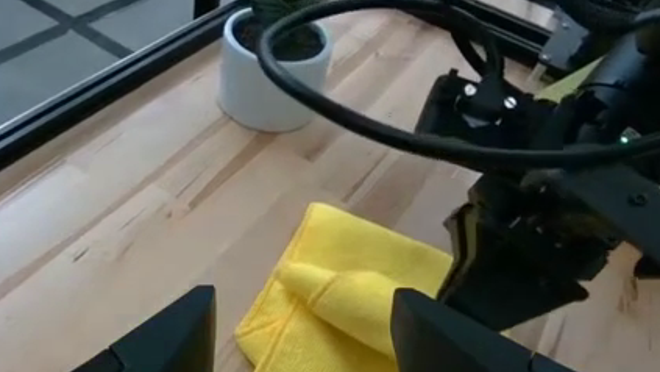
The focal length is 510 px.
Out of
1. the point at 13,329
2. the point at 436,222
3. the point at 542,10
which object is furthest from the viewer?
the point at 542,10

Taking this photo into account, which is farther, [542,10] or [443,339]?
[542,10]

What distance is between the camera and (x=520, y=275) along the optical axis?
257 millimetres

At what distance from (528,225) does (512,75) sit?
0.454 metres

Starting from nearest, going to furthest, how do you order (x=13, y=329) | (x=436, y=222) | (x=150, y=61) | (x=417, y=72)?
(x=13, y=329)
(x=436, y=222)
(x=150, y=61)
(x=417, y=72)

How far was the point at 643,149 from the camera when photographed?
0.210 metres

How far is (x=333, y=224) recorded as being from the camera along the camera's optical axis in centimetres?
40.7

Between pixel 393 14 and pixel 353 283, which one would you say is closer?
pixel 353 283

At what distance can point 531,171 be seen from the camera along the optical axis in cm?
23.3

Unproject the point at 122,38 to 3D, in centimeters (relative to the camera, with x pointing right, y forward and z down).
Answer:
(-91.1, 216.8, -64.7)

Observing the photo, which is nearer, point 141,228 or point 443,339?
point 443,339

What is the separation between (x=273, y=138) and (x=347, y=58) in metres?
0.180

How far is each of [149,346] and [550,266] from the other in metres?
0.216

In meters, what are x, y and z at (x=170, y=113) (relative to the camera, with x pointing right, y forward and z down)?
(-0.152, 0.471, -0.069)

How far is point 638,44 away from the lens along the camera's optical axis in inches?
9.88

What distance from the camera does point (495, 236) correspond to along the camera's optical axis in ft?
0.829

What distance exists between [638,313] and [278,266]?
28.9 centimetres

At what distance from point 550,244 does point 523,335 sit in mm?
169

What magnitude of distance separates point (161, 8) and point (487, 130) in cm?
244.3

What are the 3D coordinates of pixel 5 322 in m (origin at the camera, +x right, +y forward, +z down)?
(-0.208, 0.294, 0.087)

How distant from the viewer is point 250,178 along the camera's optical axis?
0.434m

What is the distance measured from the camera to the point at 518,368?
7.1 cm

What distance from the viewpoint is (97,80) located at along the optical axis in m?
0.456
